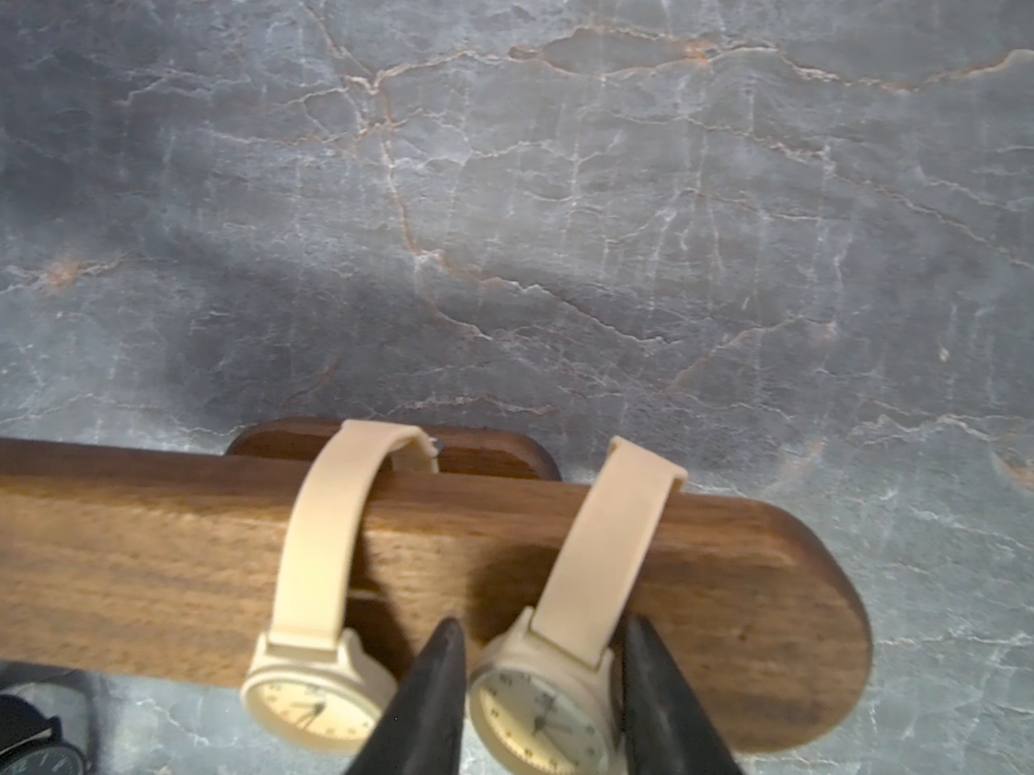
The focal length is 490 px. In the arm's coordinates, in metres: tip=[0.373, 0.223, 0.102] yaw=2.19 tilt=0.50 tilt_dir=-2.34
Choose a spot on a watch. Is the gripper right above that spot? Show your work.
Watch: pixel (542, 708)
Spot straight below the gripper: (541, 650)
Gap right in the image ≈ 0.000 m
Gap up in the image ≈ -0.006 m
Image right, in the arm's axes = (cos(yaw), sin(yaw)) = (cos(2.19), sin(2.19)) = (-0.580, 0.814)
Image up, in the arm's axes = (-sin(yaw), cos(yaw)) = (-0.814, -0.580)
Move = gap right * image right + gap up * image up = 0.000 * (-0.580, 0.814) + (-0.006) * (-0.814, -0.580) = (0.005, 0.003) m
Goal = tip + move = (0.373, 0.223) + (0.005, 0.003) = (0.378, 0.226) m
Length of the move = sqrt(0.005^2 + 0.003^2) = 0.006 m
Lined up (within 0.02 m)? 0.006 < 0.02, so yes
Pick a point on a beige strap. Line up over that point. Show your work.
Beige strap: pixel (604, 549)
Spot straight below the gripper: (541, 650)
Gap right in the image ≈ 0.012 m
Gap up in the image ≈ 0.020 m
Image right, in the arm's axes = (cos(yaw), sin(yaw)) = (cos(2.19), sin(2.19)) = (-0.580, 0.814)
Image up, in the arm's axes = (-sin(yaw), cos(yaw)) = (-0.814, -0.580)
Move = gap right * image right + gap up * image up = 0.012 * (-0.580, 0.814) + 0.020 * (-0.814, -0.580) = (-0.023, -0.002) m
Goal = tip + move = (0.373, 0.223) + (-0.023, -0.002) = (0.350, 0.221) m
Length of the move = sqrt((-0.023)^2 + (-0.002)^2) = 0.023 m
Already lined up (within 0.02 m)? 0.023 >= 0.02, so no
